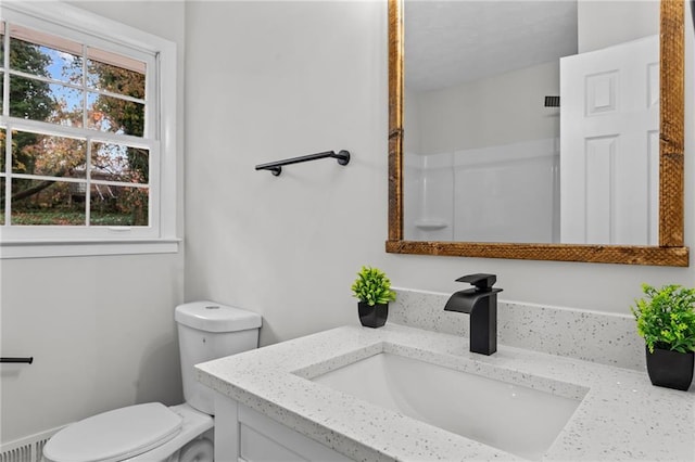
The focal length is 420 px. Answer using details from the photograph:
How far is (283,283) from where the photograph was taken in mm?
1582

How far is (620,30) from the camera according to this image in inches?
34.8

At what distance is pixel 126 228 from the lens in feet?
6.41

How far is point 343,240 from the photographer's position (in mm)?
1385

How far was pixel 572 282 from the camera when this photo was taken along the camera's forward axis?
942mm

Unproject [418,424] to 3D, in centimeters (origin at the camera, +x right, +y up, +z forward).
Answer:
(11, -29, 63)

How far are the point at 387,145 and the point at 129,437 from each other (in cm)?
124

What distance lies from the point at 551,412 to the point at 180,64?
7.04ft

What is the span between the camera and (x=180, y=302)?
6.93ft

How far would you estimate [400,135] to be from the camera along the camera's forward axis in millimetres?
1215

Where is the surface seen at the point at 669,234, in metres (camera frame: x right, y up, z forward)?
(0.63, -0.01, 0.82)

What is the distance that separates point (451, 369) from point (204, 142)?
1.56 meters

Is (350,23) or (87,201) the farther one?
(87,201)

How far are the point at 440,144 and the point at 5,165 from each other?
1684 millimetres

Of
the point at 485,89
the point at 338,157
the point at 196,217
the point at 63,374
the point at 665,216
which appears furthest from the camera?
the point at 196,217

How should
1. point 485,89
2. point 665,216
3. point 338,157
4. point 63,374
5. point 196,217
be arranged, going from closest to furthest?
point 665,216 → point 485,89 → point 338,157 → point 63,374 → point 196,217

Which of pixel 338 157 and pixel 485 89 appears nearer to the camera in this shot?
pixel 485 89

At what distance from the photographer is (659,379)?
75 centimetres

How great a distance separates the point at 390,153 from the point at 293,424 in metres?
0.80

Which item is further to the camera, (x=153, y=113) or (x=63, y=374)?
(x=153, y=113)

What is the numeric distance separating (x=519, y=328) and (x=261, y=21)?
1.48m

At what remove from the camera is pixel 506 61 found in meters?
1.05

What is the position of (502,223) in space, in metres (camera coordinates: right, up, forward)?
(0.38, 0.02, 1.04)
